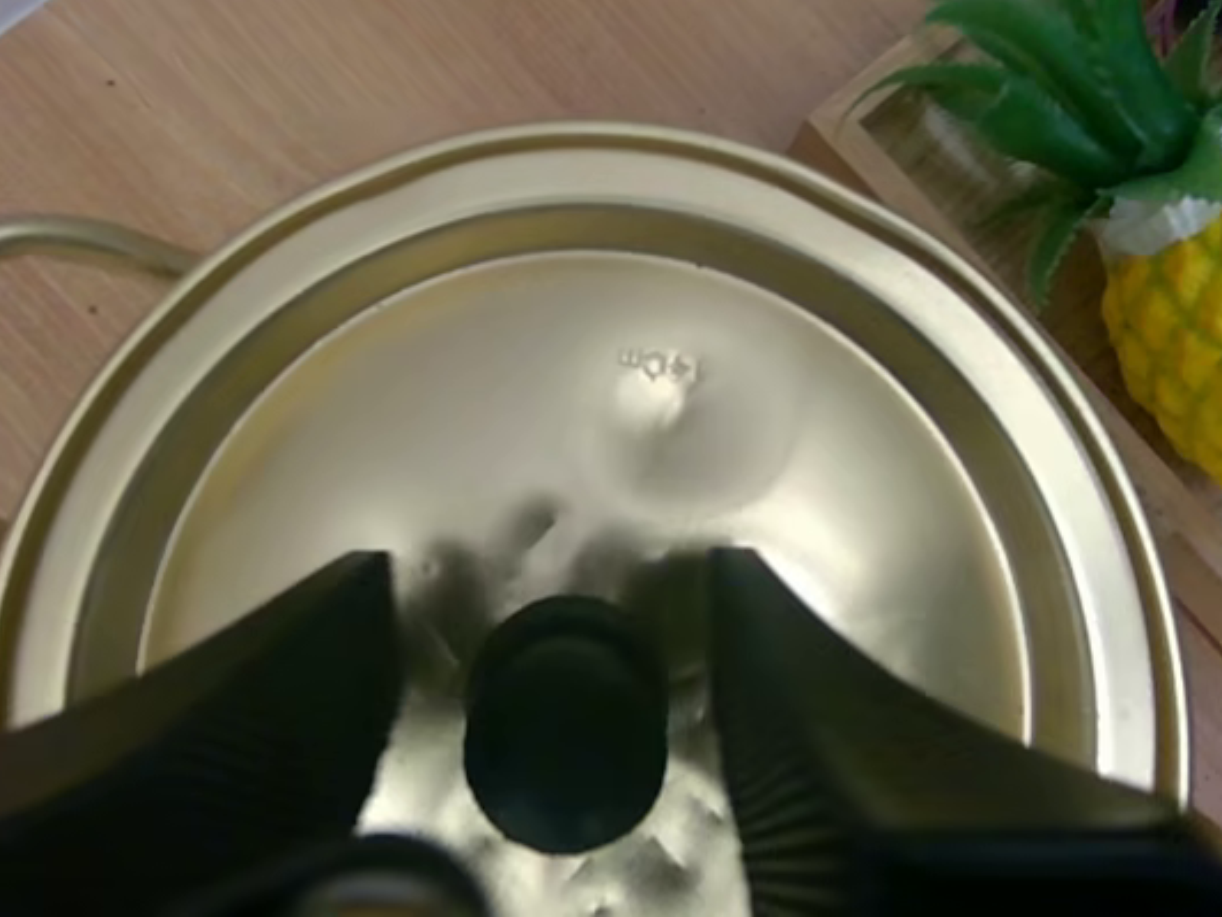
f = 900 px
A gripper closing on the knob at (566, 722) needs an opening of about 0.02 metres.
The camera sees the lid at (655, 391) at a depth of 0.14 metres.
